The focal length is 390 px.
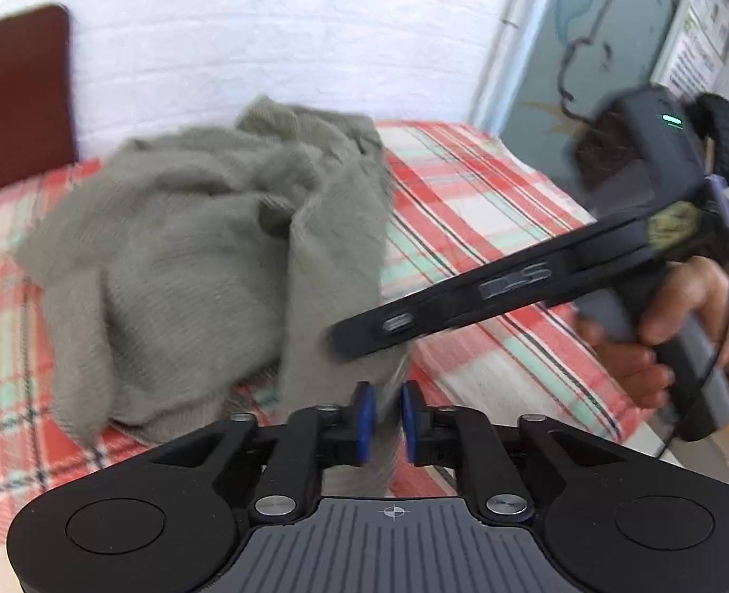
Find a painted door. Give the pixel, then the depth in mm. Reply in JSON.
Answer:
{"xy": [602, 55], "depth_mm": 828}

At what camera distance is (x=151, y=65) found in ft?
1.366

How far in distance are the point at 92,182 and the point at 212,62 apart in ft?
1.113

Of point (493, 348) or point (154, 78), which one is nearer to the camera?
point (493, 348)

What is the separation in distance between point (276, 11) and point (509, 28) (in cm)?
50.2

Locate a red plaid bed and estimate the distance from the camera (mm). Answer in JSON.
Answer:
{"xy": [481, 213], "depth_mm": 489}

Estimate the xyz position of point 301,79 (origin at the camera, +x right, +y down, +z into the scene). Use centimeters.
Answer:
(-10.7, -35.0, 56.2)

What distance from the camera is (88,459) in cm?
19.0

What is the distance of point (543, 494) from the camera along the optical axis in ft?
0.225

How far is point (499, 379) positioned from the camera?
0.293 m

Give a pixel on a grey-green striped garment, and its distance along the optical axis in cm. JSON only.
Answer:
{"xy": [207, 265], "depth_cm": 24.4}

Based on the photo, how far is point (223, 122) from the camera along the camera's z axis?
0.544m

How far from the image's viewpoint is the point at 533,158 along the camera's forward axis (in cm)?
101.7

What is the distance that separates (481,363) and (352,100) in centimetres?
53.9

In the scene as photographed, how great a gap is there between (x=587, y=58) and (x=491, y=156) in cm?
60.7

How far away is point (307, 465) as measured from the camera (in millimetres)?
73

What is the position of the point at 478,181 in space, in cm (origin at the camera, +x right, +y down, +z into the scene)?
(16.9, -17.3, 55.0)

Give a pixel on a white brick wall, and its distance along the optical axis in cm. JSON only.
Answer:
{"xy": [270, 33], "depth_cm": 48.0}

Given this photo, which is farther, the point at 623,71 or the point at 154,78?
the point at 623,71

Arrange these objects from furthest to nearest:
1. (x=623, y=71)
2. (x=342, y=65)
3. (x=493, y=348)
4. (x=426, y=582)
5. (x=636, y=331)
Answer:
(x=623, y=71) > (x=342, y=65) > (x=493, y=348) > (x=636, y=331) > (x=426, y=582)

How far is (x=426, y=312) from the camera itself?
14.2 cm
